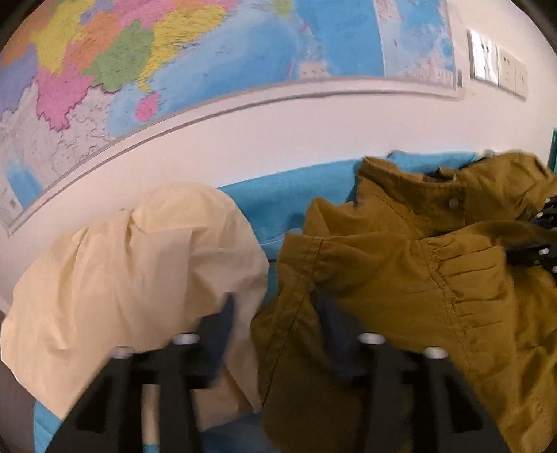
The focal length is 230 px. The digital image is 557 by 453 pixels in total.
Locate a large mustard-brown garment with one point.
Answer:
(404, 281)

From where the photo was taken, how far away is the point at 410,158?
0.280m

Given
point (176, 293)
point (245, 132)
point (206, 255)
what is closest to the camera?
point (176, 293)

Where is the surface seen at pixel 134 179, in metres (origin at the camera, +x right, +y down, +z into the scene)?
(-0.200, -0.067, 0.260)

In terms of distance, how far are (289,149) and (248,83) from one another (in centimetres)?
9.6

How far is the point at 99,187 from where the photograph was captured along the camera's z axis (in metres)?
0.254

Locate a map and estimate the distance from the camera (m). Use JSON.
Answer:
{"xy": [203, 54], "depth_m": 0.178}

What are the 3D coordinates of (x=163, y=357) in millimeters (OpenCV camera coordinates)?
(-41, 46, 62)

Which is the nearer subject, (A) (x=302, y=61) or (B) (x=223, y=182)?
(A) (x=302, y=61)

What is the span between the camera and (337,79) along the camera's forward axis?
21.2 cm

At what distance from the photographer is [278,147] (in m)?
0.264

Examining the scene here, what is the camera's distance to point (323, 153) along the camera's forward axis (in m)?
0.275

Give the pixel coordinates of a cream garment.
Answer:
(130, 288)

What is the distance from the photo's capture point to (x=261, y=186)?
27.7cm

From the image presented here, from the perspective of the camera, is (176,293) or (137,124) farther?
(137,124)

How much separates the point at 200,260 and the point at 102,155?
0.236 m

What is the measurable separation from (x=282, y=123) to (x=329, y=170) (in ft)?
0.276

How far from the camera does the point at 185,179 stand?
0.890 feet

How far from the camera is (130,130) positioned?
220 mm

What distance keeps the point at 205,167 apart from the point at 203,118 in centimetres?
6.3
